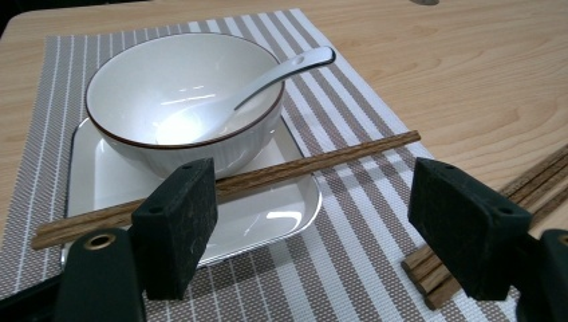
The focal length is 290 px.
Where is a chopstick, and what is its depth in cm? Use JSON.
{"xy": [59, 231], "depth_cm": 15.6}
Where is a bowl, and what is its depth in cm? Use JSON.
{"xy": [180, 70], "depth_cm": 21.3}
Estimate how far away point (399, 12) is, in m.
0.405
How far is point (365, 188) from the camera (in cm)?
21.5
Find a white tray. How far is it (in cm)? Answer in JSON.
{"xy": [265, 215], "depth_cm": 19.5}
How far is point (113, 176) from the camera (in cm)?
20.9
